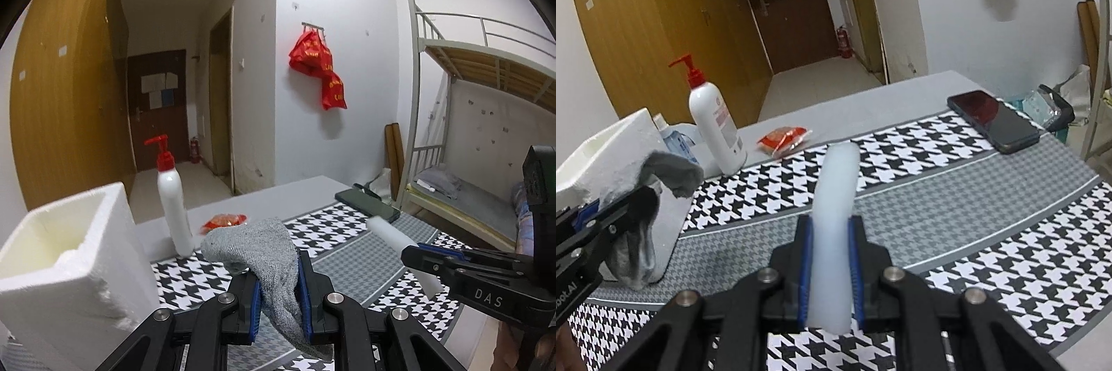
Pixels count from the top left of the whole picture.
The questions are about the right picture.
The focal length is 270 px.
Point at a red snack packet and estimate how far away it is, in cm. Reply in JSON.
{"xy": [785, 136], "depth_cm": 41.0}
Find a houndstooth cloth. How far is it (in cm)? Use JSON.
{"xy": [1004, 206], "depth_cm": 22.9}
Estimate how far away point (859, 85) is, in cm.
259.4
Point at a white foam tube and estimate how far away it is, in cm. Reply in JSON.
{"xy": [835, 188], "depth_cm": 13.9}
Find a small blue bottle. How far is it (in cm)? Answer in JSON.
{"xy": [678, 142], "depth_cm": 41.5}
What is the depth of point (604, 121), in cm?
117.8
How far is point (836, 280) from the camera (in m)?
0.109
